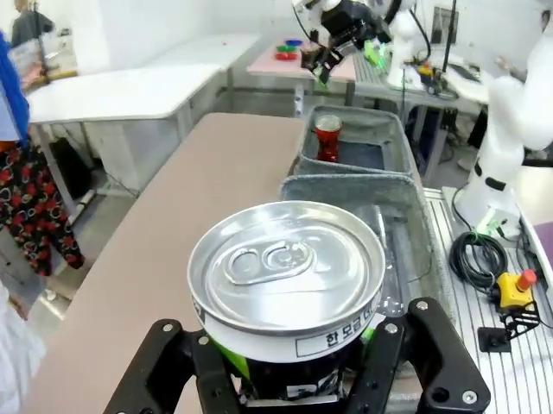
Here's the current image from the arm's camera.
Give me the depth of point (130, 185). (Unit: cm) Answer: Point (130, 185) sits about 192.5cm away.
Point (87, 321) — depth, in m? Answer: Point (87, 321) sits about 0.396m away.
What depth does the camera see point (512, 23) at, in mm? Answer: 1979mm from the camera.
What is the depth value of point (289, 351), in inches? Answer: Looks like 3.4in.
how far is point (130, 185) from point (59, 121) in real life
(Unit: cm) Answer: Best guess: 96.7cm.
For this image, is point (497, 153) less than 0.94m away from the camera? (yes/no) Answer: Yes.
